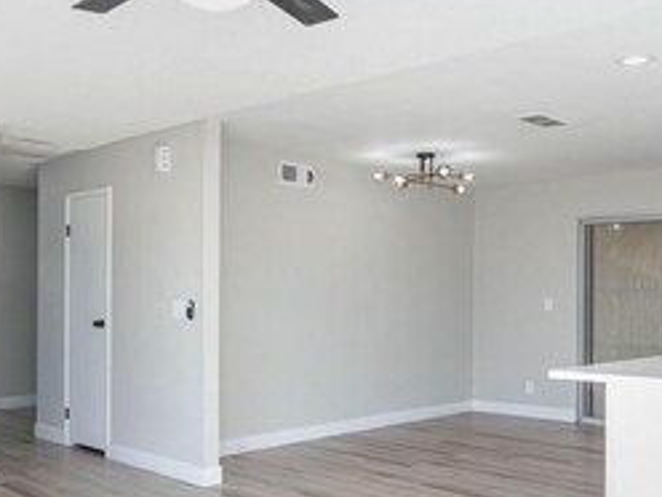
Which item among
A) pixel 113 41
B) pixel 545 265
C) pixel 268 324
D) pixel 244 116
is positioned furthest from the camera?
pixel 545 265

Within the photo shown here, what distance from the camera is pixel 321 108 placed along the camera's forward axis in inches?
203

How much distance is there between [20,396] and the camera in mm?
8917

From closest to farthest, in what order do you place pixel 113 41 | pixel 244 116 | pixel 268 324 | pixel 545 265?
pixel 113 41, pixel 244 116, pixel 268 324, pixel 545 265

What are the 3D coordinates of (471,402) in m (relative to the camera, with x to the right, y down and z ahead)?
(1.51, 1.66, 8.66)

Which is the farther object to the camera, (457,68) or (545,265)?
(545,265)

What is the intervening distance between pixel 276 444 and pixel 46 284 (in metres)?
2.39

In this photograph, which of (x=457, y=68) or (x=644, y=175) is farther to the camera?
(x=644, y=175)

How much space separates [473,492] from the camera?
5138 mm

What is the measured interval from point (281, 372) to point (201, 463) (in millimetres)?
1631

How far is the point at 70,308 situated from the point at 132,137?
5.24 feet

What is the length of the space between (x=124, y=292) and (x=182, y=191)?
40.3 inches

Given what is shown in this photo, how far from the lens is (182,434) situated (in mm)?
5451

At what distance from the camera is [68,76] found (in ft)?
14.1

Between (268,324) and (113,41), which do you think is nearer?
(113,41)

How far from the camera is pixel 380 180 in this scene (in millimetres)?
7767

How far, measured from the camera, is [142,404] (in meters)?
5.82

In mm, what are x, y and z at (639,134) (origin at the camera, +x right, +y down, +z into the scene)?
(2208, -803, 5823)

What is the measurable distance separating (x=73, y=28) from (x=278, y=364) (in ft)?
12.6

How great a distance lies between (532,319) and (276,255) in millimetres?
2928

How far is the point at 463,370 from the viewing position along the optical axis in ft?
28.3

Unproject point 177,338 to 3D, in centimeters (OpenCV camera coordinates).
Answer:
(-103, 61, 550)

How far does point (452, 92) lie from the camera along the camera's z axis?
15.3ft
